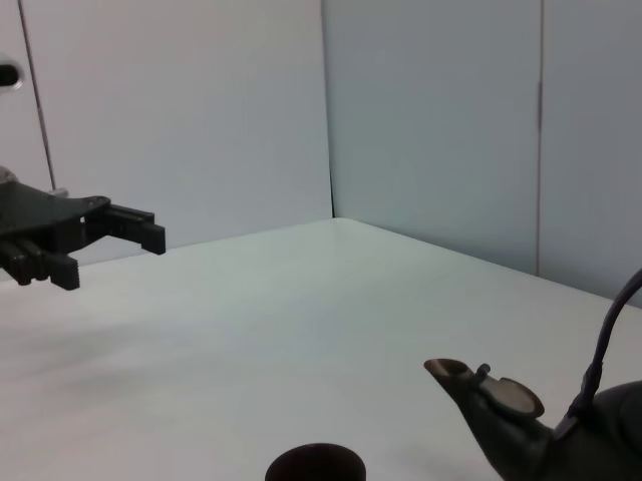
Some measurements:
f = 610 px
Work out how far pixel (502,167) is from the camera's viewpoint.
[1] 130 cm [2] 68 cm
2
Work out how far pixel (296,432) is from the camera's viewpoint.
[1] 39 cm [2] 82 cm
1
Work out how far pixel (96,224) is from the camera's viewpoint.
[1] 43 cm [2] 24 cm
1
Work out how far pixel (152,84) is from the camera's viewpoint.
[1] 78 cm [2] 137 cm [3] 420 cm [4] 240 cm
1
